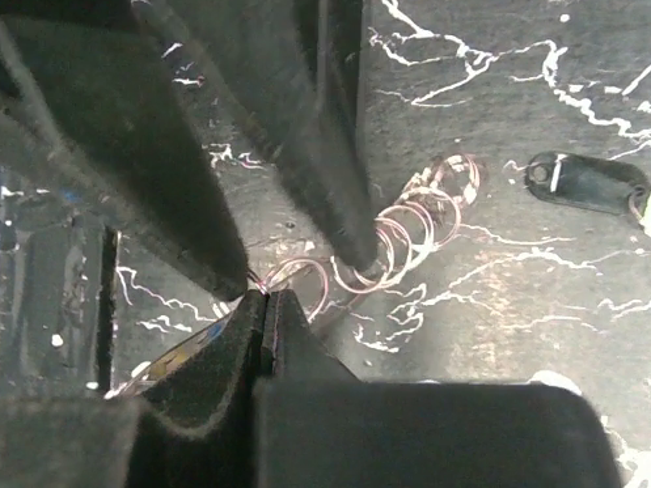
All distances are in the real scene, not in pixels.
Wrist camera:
The point at (232, 66) from the point at (301, 200), distance? Answer: 31mm
I'm checking: the point at (232, 66) further than 50mm from the camera? Answer: Yes
Say the depth of the point at (621, 338). Answer: 243mm
I'd like the distance from the camera to the point at (486, 46). Answer: 256mm
